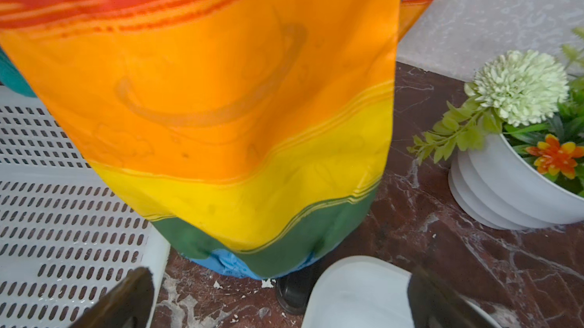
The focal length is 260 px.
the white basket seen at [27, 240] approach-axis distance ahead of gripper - 13 cm.
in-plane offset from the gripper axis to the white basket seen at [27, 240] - Left by 26 cm; down by 13 cm.
